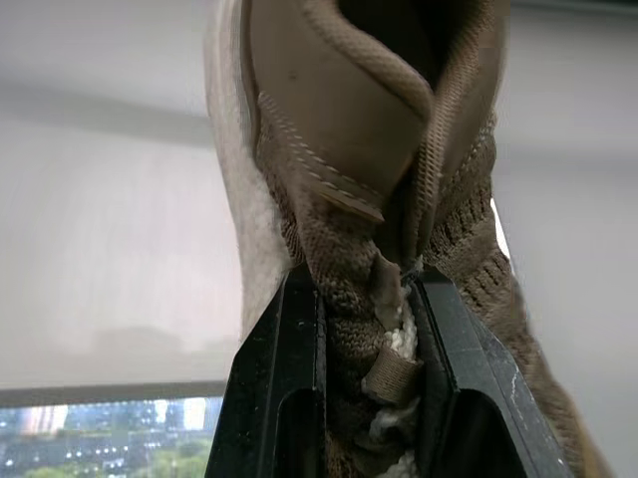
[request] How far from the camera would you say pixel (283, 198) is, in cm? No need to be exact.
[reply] around 9 cm
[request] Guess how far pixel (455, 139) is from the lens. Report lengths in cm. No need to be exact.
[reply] around 7 cm
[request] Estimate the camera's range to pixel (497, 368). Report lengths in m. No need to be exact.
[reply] around 0.06 m
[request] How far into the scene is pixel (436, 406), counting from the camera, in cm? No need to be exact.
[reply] around 7 cm
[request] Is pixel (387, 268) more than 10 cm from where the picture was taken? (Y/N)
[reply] N
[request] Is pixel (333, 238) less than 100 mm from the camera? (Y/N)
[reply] Y
